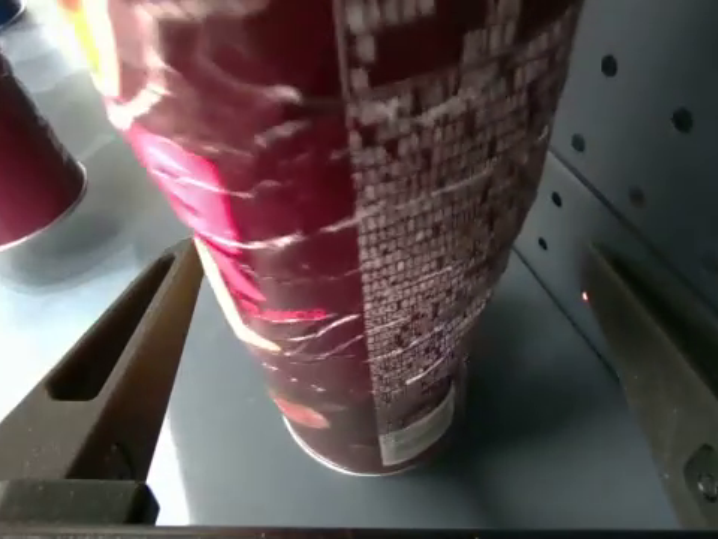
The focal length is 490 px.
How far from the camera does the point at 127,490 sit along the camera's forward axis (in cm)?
6.3

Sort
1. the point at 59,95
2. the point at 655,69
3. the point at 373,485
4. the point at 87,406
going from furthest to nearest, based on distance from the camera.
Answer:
the point at 59,95 → the point at 373,485 → the point at 655,69 → the point at 87,406

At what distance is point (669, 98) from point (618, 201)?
0.115 feet

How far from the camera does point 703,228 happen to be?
0.119 metres

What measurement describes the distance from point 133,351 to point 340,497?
11.8cm

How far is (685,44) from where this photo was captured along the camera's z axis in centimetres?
10.4

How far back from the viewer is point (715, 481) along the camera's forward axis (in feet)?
0.251

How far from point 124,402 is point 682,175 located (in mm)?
131

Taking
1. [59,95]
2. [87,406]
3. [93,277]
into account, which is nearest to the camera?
[87,406]

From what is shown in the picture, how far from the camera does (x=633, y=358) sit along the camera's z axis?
0.322 ft

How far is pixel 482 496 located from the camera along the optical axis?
0.563ft

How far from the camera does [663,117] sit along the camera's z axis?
116 millimetres

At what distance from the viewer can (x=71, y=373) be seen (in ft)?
0.264

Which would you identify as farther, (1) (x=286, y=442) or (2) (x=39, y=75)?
(2) (x=39, y=75)

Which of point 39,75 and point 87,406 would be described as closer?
point 87,406

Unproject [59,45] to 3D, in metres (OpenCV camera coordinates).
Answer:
(-0.236, -0.176, 0.381)

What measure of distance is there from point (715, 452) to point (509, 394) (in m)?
0.116

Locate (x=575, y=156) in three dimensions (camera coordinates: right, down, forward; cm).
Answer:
(6.7, -3.5, 15.2)

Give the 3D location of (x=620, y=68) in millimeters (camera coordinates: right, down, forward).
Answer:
(66, -51, 122)

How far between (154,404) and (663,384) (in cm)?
9.4

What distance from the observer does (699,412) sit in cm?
7.9

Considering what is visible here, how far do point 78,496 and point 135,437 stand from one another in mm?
23
